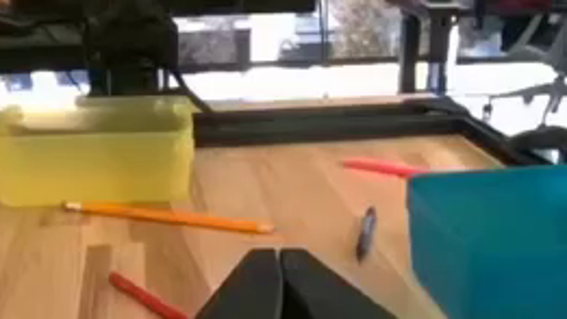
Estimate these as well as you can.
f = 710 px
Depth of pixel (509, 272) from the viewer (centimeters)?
39.6 centimetres
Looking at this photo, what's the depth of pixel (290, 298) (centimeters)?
8.7 centimetres
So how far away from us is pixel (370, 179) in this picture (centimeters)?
68.1 centimetres
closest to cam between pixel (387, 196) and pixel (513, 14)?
Pixel (387, 196)
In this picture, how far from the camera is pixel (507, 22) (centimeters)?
374.0 centimetres
